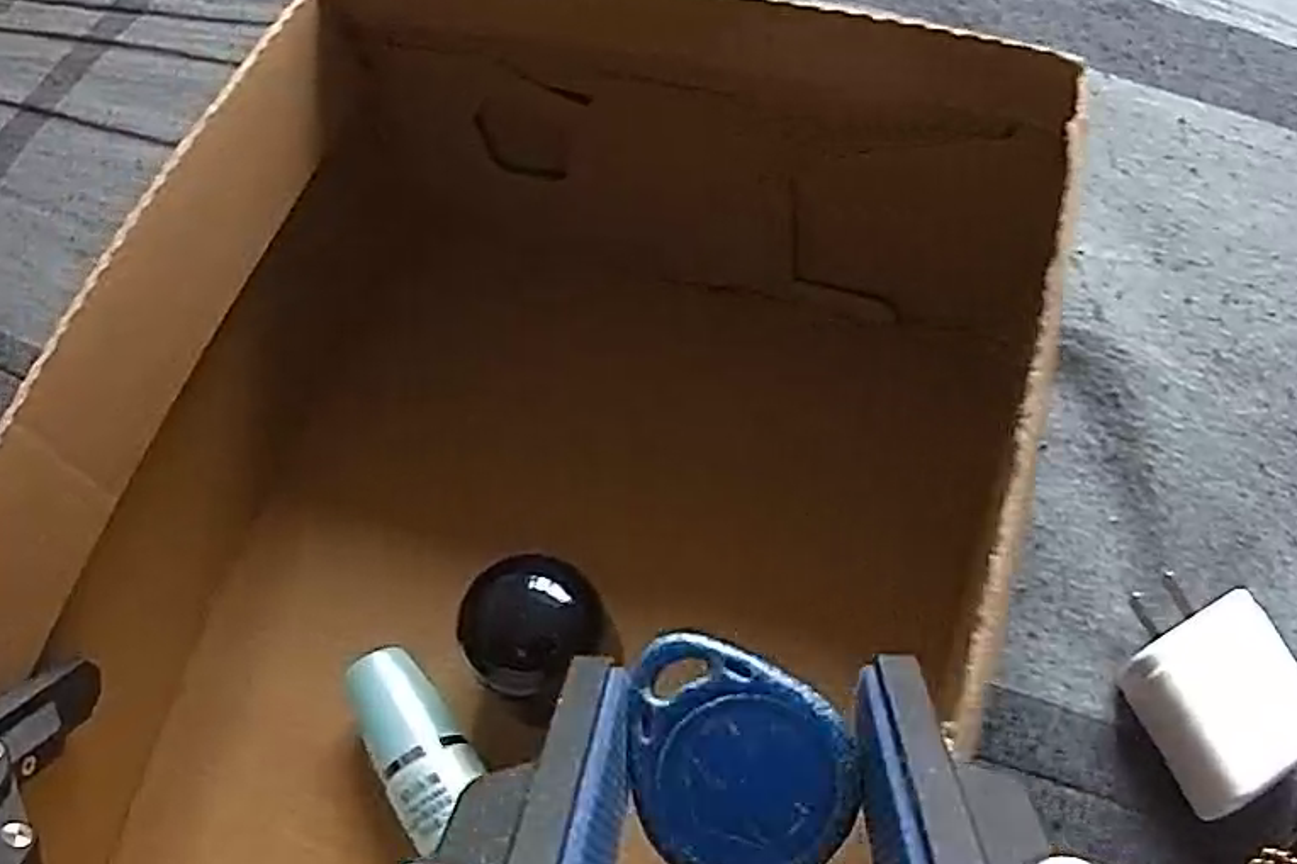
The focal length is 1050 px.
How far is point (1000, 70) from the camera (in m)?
0.232
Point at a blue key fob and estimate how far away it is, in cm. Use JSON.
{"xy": [744, 783], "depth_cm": 11.2}
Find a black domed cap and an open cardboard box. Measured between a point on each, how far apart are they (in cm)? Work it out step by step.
Black domed cap: at (528, 618), depth ≈ 24.3 cm
Open cardboard box: at (698, 41), depth ≈ 25.3 cm
Difference in the image plane ≈ 14.9 cm
Depth difference = 25.3 - 24.3 = 1.0 cm
Distance = √(difference in the image plane² + depth difference²) = √(14.9² + 1.0²) = 14.9 cm
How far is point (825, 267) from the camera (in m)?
0.313
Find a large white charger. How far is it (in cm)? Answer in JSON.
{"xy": [1228, 720], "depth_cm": 24.1}
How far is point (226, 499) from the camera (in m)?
0.283
